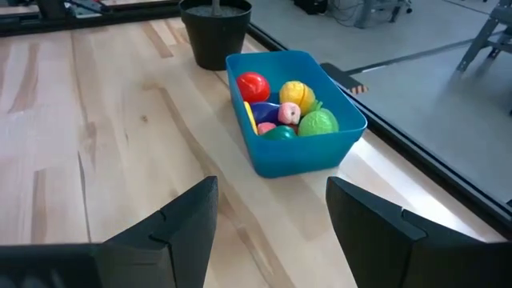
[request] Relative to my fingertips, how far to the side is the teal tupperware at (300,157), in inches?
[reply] right by 1.5 inches
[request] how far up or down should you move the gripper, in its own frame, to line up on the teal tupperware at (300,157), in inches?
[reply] down by 2.2 inches
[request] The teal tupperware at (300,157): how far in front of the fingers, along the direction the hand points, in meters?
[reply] approx. 0.159 meters
